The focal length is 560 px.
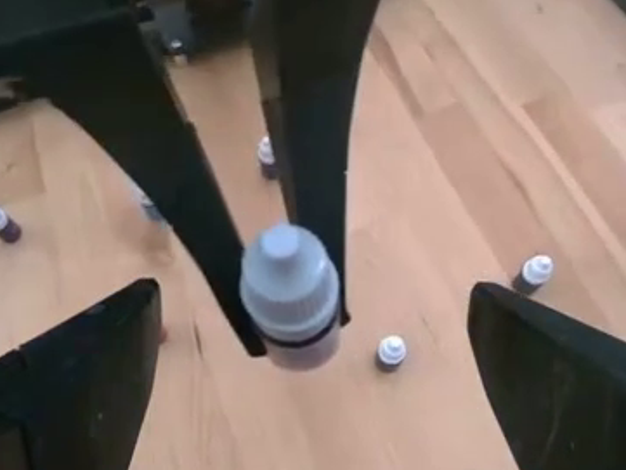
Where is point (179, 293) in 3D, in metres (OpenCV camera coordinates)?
(-0.107, 0.047, 0.443)

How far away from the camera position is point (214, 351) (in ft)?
1.39

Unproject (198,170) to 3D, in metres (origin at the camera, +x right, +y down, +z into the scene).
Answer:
(-0.022, -0.012, 0.106)

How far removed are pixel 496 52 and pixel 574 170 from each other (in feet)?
0.46

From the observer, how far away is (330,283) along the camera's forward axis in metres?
0.10

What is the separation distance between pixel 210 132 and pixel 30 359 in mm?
457

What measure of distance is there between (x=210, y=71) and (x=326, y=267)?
484mm

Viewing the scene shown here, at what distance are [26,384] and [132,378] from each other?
26 mm

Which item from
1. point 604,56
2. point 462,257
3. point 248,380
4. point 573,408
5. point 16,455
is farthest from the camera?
point 604,56

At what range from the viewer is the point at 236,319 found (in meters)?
0.12

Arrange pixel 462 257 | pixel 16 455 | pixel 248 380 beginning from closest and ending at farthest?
pixel 16 455 → pixel 248 380 → pixel 462 257

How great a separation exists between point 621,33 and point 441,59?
171 mm

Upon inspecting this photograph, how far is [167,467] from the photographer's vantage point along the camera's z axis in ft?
1.27

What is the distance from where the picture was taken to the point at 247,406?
0.41 m

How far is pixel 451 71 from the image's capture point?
533 mm

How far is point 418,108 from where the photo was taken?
517 mm

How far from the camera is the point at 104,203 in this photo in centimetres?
47.9

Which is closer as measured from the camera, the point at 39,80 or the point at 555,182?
the point at 39,80

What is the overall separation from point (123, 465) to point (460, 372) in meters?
0.36

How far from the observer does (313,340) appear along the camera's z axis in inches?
4.17

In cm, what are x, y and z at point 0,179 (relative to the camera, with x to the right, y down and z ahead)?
(-28.7, -5.1, 49.3)

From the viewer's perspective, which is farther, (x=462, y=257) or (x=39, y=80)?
(x=462, y=257)

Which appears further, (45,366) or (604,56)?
(604,56)
